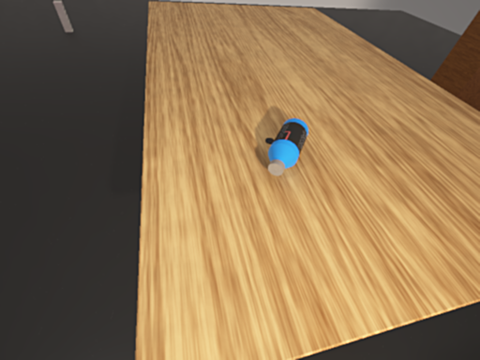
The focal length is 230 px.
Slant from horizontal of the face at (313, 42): 0 degrees
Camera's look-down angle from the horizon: 48 degrees
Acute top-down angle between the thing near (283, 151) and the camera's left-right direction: 66 degrees
